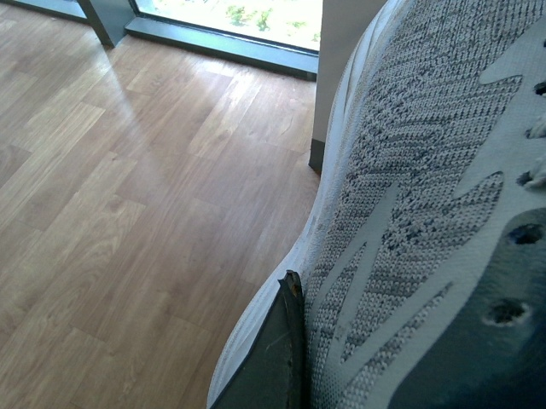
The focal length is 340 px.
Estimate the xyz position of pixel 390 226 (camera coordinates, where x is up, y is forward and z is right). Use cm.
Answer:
(-0.4, 7.8, 2.7)

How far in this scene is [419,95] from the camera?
9.3 cm

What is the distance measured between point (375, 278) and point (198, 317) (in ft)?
2.305

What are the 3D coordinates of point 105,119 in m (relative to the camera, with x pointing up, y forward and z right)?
(0.270, 1.021, -0.505)

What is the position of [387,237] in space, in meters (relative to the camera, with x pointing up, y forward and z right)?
(-0.006, 0.076, 0.026)

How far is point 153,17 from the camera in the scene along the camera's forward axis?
121.6 cm

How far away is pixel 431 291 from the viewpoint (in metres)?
0.063

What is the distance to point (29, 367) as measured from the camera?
2.263ft

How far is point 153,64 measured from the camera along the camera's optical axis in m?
1.137

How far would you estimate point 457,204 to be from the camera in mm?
69

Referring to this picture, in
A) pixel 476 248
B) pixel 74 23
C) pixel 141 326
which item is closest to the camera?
pixel 476 248

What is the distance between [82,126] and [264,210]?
2.071 feet

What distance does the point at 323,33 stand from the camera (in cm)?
56.2

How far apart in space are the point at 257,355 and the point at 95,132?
1093mm

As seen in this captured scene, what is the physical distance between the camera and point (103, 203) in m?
0.874

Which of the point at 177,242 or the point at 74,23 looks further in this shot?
the point at 74,23

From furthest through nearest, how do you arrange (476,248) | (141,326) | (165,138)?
1. (165,138)
2. (141,326)
3. (476,248)

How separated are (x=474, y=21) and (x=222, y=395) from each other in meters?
0.111

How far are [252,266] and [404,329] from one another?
0.709 metres

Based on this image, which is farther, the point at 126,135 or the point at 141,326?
the point at 126,135

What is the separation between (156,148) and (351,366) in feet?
3.180

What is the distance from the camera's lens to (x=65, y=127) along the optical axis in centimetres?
101.4
